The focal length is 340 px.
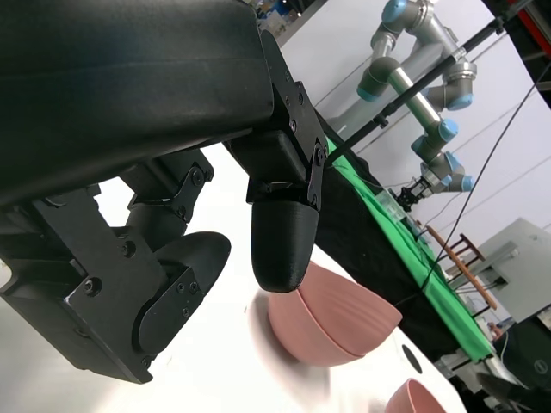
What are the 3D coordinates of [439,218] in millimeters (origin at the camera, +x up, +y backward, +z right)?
(-73, -2140, 1003)

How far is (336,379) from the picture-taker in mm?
364

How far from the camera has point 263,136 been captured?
0.114 m

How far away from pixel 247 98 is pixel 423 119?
136.6cm

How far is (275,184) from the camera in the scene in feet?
0.430

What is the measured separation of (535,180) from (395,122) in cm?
96.5

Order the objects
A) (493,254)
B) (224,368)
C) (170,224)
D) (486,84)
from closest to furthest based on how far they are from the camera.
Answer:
(170,224), (224,368), (493,254), (486,84)

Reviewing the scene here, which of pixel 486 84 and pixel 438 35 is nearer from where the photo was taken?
pixel 438 35

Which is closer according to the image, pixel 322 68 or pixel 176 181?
pixel 176 181

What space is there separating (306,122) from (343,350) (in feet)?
0.773

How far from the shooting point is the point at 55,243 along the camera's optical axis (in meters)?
0.074

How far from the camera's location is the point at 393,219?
1.109 meters

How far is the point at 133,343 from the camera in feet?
0.292

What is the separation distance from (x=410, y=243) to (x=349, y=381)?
793 millimetres

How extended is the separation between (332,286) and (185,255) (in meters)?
0.227

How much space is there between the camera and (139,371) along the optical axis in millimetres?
89

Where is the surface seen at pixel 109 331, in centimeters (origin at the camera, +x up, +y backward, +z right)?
(-3.1, -8.3, -4.2)

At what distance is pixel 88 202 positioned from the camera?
0.079 m

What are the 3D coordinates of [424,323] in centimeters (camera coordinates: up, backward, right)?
(-35.8, -104.1, 44.4)

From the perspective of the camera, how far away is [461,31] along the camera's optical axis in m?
1.867

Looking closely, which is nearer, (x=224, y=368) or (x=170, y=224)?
(x=170, y=224)

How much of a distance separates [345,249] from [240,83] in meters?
0.953

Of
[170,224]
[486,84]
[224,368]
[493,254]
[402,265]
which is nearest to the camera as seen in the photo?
[170,224]
